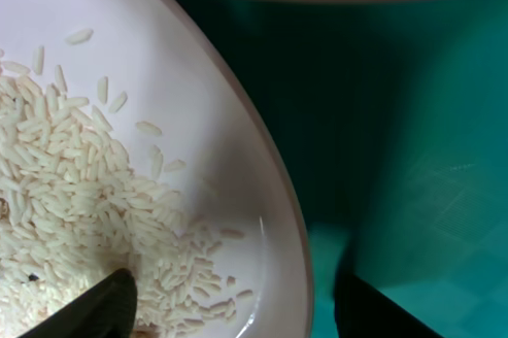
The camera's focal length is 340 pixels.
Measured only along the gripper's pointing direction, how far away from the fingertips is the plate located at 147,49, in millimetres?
9 mm.
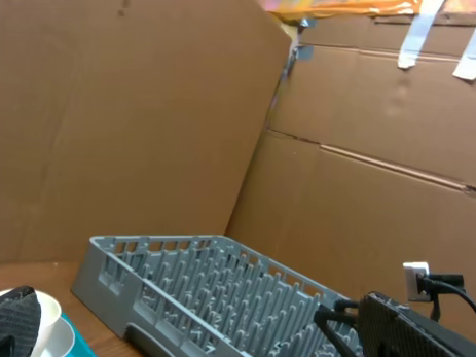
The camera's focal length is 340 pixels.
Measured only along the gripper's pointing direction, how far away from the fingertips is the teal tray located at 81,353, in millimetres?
233 mm.
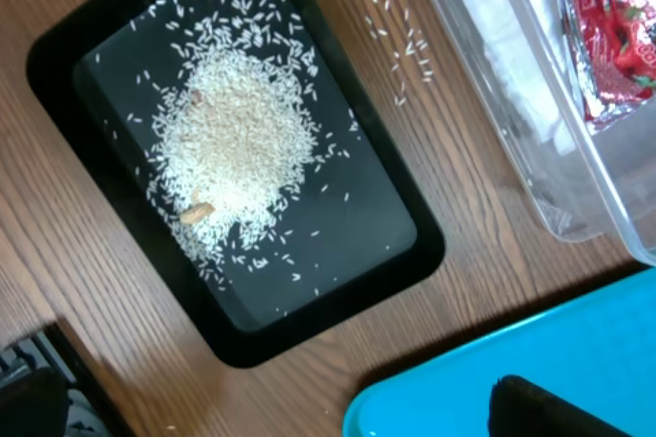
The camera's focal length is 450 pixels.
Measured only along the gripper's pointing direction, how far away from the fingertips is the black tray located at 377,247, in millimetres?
236 mm.
